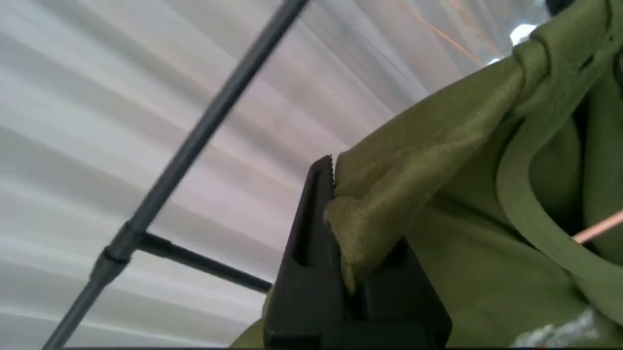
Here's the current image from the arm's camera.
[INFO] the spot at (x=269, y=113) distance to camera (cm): 107.5
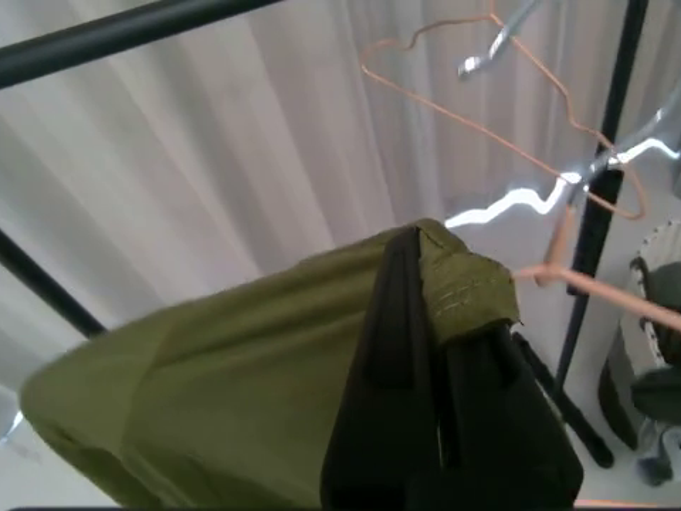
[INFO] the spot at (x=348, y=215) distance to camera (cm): 140.4
